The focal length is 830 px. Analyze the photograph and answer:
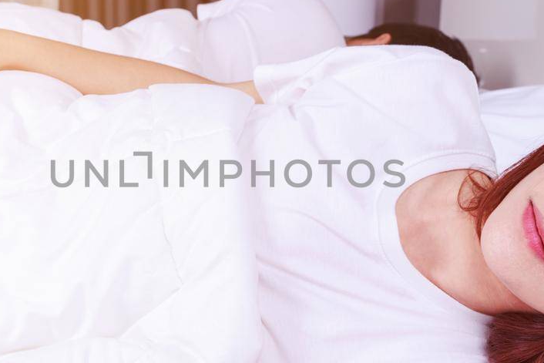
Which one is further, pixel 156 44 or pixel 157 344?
pixel 156 44

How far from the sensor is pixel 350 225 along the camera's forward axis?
1.11m

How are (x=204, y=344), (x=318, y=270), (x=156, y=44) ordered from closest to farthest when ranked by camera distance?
(x=204, y=344)
(x=318, y=270)
(x=156, y=44)

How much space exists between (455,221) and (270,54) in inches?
33.3

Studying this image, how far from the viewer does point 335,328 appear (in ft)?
3.42

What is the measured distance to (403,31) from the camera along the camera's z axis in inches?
87.2

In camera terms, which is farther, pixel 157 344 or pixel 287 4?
pixel 287 4

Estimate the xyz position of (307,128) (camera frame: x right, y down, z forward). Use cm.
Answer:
(5, -8, 117)

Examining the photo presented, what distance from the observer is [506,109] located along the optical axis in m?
1.61

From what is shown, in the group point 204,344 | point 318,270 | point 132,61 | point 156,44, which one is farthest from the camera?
point 156,44

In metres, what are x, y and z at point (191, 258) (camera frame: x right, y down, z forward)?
(-0.09, 0.09, 0.96)

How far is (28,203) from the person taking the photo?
989 mm

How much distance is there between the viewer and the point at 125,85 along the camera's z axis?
130cm

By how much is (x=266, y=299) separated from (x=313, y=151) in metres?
0.22

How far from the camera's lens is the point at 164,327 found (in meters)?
0.95

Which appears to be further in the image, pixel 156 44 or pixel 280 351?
pixel 156 44

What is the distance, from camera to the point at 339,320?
1.05m

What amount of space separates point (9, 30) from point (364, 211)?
61cm

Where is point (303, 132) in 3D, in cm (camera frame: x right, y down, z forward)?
(4, -7, 116)

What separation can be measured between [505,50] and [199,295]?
60.3 inches

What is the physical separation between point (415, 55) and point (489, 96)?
0.59 metres

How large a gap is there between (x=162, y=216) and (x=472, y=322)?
0.43 metres

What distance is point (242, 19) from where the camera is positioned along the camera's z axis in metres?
1.90
